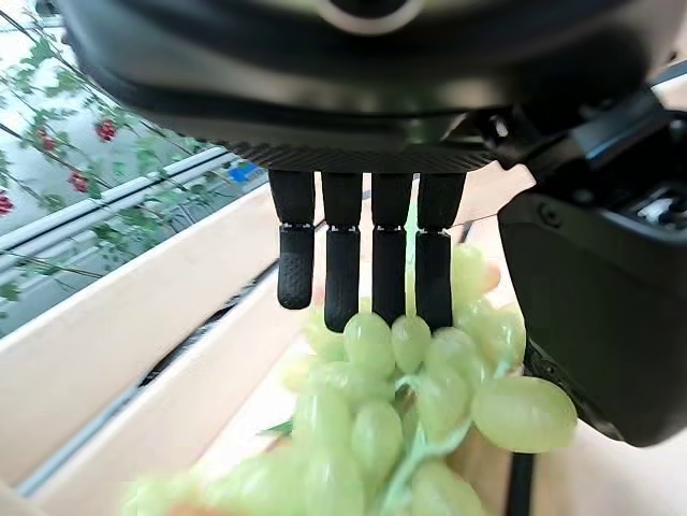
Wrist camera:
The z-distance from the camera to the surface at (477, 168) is 78 mm.
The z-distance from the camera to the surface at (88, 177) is 650 mm.
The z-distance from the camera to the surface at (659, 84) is 222 mm.
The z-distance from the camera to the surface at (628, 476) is 91 mm.
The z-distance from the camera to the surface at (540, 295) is 66 mm.
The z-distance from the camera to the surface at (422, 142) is 61 mm.
